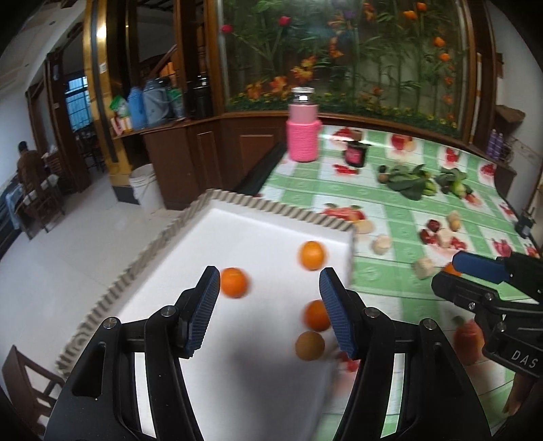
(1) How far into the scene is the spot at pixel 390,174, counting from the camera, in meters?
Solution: 0.404 meters
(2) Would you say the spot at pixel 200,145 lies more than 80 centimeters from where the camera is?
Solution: Yes
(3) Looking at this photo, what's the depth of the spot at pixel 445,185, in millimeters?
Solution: 380 millimeters
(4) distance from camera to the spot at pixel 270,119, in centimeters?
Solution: 121.9 centimeters
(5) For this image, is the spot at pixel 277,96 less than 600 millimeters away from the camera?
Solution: No
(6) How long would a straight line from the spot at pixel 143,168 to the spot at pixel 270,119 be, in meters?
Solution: 1.231 meters
